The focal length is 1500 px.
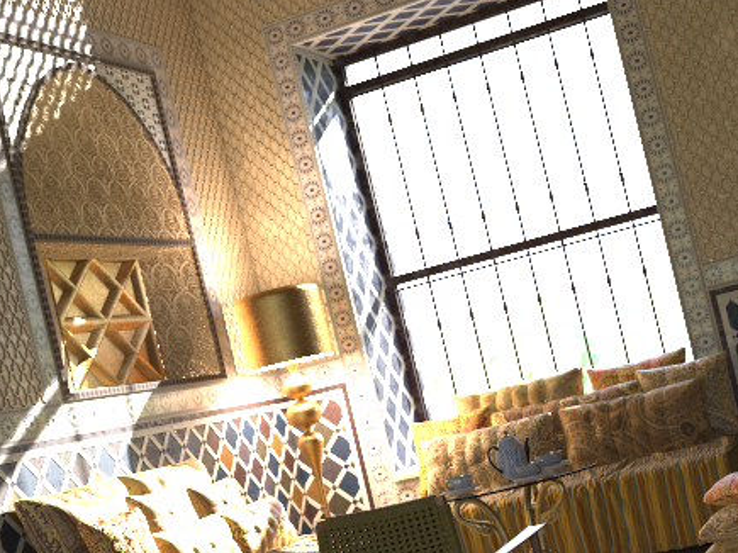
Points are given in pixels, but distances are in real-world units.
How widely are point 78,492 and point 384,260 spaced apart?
5124 millimetres

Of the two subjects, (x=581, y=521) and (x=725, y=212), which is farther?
(x=725, y=212)

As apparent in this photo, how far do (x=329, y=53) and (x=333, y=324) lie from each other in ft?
8.61

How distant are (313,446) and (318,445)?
5 cm

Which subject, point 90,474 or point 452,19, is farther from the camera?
point 452,19

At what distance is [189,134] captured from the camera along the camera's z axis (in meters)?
13.2

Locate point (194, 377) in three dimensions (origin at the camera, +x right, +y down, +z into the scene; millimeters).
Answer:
(-1410, 817, 12094)

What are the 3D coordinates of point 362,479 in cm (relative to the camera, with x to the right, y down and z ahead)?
(-6, 181, 1333)

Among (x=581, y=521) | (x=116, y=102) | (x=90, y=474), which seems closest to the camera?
(x=90, y=474)

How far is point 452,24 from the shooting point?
14.0 m

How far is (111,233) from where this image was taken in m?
11.5

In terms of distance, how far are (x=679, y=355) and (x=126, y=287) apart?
4.52m

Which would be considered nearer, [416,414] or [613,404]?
[613,404]

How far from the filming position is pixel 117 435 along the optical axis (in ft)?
35.6

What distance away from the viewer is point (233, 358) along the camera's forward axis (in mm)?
12866

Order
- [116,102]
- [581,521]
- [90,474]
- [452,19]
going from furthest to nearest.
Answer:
[452,19], [116,102], [581,521], [90,474]

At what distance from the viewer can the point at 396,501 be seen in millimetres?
13207

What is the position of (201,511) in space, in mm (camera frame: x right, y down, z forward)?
(-1215, 1698, 10760)

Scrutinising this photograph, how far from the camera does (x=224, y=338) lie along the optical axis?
12.8m

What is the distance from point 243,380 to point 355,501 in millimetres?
1531

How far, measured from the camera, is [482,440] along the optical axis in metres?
12.2

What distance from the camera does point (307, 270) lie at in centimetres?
1352

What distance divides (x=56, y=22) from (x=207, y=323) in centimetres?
273
